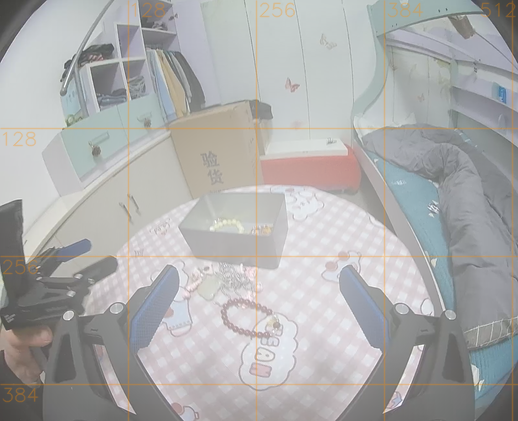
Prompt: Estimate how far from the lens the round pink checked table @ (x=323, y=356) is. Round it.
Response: The distance between the lens and the round pink checked table @ (x=323, y=356) is 16 centimeters.

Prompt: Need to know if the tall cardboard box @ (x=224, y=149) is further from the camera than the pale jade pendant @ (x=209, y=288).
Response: Yep

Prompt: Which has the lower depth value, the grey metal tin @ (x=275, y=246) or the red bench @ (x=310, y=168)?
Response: Looking at the grey metal tin @ (x=275, y=246) and the red bench @ (x=310, y=168), what sits nearer the lens is the grey metal tin.

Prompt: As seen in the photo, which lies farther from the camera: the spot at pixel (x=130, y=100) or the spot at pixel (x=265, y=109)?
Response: Ranking the spot at pixel (x=130, y=100) and the spot at pixel (x=265, y=109) by depth, the farther comes out as the spot at pixel (x=265, y=109).

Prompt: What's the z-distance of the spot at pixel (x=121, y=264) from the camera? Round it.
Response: The z-distance from the camera to the spot at pixel (x=121, y=264) is 32 centimeters.

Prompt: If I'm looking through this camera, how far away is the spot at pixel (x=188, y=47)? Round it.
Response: Along the camera's viewing axis, the spot at pixel (x=188, y=47) is 116 centimeters out.

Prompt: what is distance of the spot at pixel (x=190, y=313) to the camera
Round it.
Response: From the viewpoint of this photo, the spot at pixel (x=190, y=313) is 23 centimeters away.

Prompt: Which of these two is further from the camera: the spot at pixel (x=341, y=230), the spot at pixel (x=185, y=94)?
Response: Of the spot at pixel (x=341, y=230) and the spot at pixel (x=185, y=94), the more remote from the camera is the spot at pixel (x=185, y=94).

